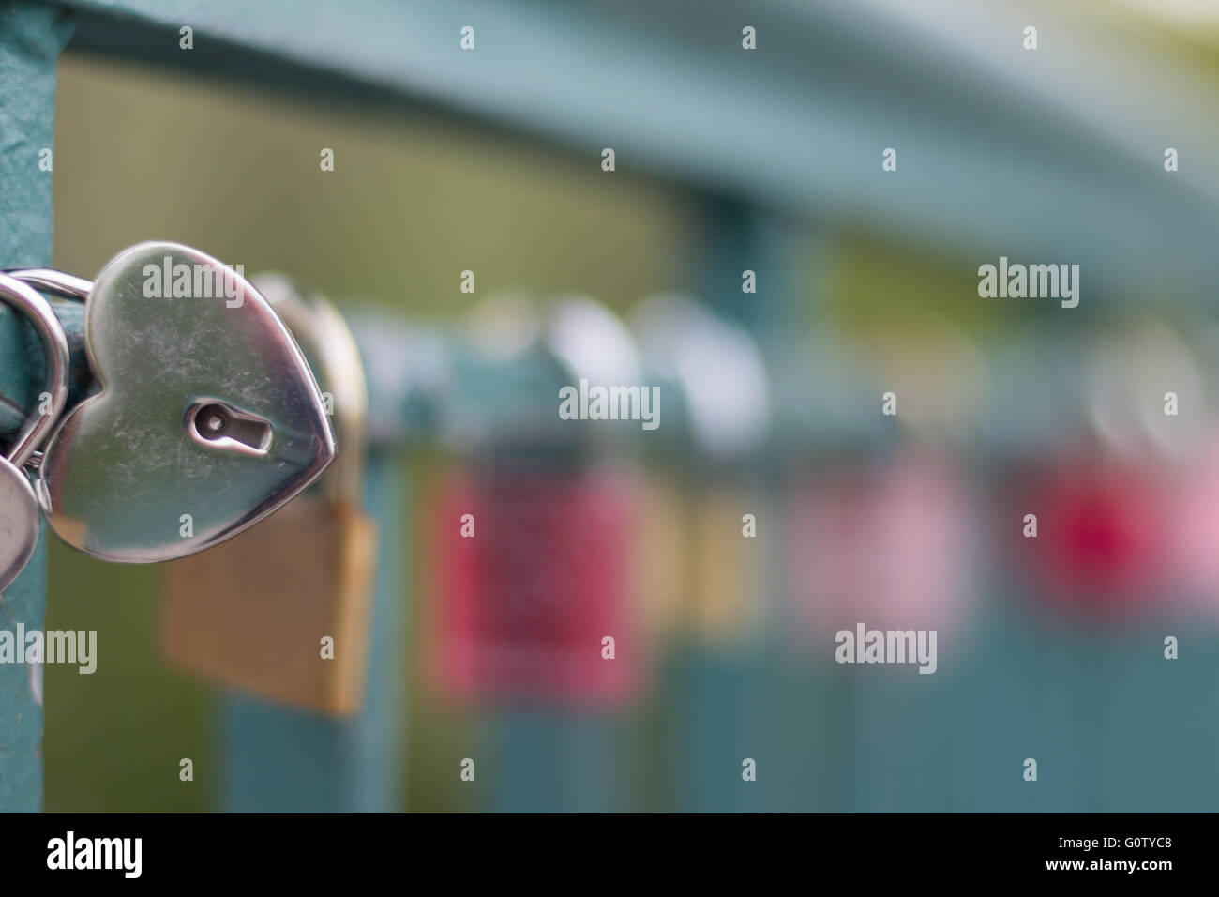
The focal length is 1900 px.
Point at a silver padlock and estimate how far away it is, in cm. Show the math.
Pixel: (178, 409)
Endpoints: (157, 560), (203, 252)
Size in the image = √((203 - 157)² + (560 - 252)²) = 311 px
Real size ≈ 3.9 cm
Distance = focal length × real size / size in the image = 1900 × 3.9 / 311 = 23.8 cm
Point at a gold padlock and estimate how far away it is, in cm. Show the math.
Pixel: (289, 560)
Endpoints: (263, 696), (337, 311)
Size in the image = √((337 - 263)² + (696 - 311)²) = 392 px
Real size ≈ 5.7 cm
Distance = focal length × real size / size in the image = 1900 × 5.7 / 392 = 27.6 cm
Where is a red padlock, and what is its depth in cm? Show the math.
Pixel: (535, 587)
Endpoints: (531, 470), (540, 699)
Size in the image = √((540 - 531)² + (699 - 470)²) = 229 px
Real size ≈ 4.7 cm
Distance = focal length × real size / size in the image = 1900 × 4.7 / 229 = 39.0 cm
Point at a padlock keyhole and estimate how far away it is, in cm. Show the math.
Pixel: (228, 427)
Endpoints: (187, 415), (269, 441)
Size in the image = √((269 - 187)² + (441 - 415)²) = 86 px
Real size ≈ 1.1 cm
Distance = focal length × real size / size in the image = 1900 × 1.1 / 86 = 24.3 cm
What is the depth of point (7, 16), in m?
0.242
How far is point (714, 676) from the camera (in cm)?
47.4
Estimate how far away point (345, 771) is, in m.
0.306
